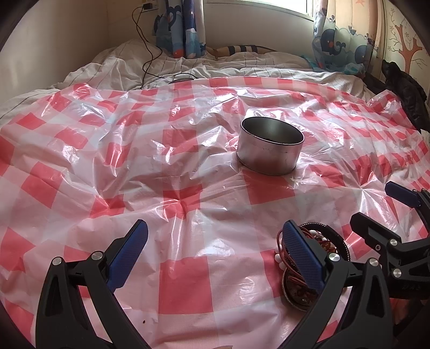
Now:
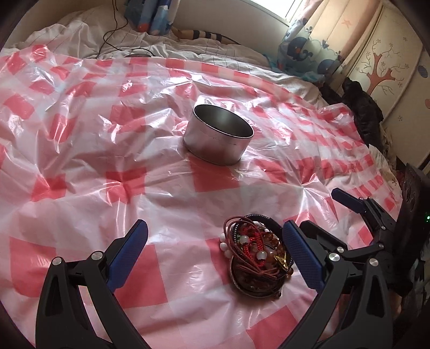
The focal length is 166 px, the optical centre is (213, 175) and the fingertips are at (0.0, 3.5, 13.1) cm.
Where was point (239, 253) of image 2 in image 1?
[292, 263]
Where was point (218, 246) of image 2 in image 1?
[273, 258]
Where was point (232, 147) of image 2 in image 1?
[284, 156]
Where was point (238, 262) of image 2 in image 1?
[290, 274]
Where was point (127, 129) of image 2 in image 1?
[181, 150]
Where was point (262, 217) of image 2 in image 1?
[319, 225]
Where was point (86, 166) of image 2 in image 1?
[143, 187]
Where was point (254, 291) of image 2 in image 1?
[305, 304]
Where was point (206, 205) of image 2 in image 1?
[262, 217]
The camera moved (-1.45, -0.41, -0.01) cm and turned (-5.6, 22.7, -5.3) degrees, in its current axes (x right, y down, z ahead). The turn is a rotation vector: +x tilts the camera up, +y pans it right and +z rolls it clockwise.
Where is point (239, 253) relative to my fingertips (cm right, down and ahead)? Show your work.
Match in image 1: (292, 263)
Lens distortion: too large to triangulate
Depth by eye ≈ 14.2 cm
Right of the camera ≈ 2.4 cm
Down from the camera ≈ 7.3 cm
Offset = (right, down, depth) - fingertips = (2.4, 7.3, 14.2) - (0.0, 3.5, 13.1) = (2.4, 3.8, 1.1) cm
Between the fingers? no
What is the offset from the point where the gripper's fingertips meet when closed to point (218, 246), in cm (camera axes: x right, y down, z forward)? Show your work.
Match in image 1: (273, 258)
Lens distortion: too large to triangulate
Depth by eye ≈ 16.7 cm
Right of the camera ≈ 0.6 cm
Down from the camera ≈ 7.7 cm
Offset = (right, down, depth) - fingertips = (0.6, 7.7, 16.7) - (0.0, 3.5, 13.1) = (0.6, 4.2, 3.6) cm
Between the fingers? no
